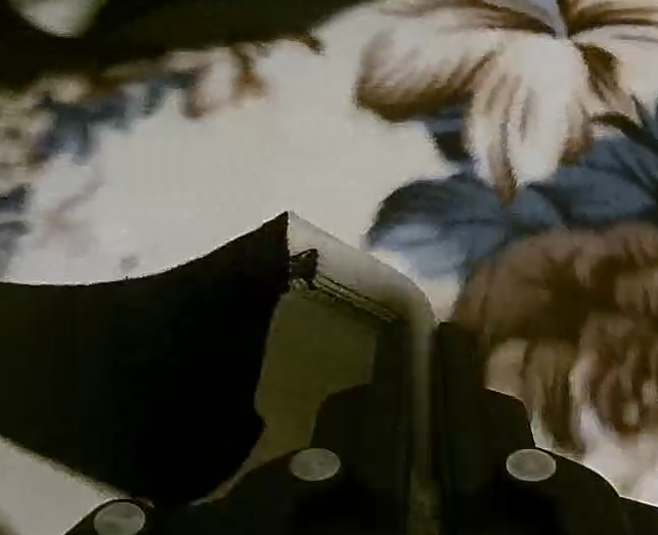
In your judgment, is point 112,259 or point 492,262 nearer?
point 492,262

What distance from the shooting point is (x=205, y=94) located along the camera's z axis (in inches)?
8.29

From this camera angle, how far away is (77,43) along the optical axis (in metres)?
0.218

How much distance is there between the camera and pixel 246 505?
0.257ft

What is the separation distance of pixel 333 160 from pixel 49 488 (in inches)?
6.44

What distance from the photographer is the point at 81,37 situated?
21.5cm

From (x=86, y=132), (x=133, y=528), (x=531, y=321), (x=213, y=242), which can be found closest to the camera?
(x=133, y=528)

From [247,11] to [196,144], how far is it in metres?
0.048

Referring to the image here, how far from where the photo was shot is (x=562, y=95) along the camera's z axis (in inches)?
6.55

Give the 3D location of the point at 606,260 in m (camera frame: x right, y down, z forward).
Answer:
(0.073, -0.001, 0.157)

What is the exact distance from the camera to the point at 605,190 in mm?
159

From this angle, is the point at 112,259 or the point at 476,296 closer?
the point at 476,296

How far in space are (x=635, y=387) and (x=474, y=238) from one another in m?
0.060

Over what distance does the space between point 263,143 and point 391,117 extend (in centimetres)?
4.3

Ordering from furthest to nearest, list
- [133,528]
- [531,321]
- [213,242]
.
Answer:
1. [213,242]
2. [531,321]
3. [133,528]

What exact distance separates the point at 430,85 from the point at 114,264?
12.4cm

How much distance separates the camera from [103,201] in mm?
221

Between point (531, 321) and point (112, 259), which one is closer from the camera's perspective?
point (531, 321)

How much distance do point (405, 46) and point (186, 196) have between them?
0.286ft

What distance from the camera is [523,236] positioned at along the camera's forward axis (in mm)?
166

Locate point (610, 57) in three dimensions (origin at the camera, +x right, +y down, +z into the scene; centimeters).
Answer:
(8.1, -6.0, 16.2)

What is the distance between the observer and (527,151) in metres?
0.168

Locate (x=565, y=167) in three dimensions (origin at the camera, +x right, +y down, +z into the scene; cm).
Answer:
(6.5, -2.7, 16.4)
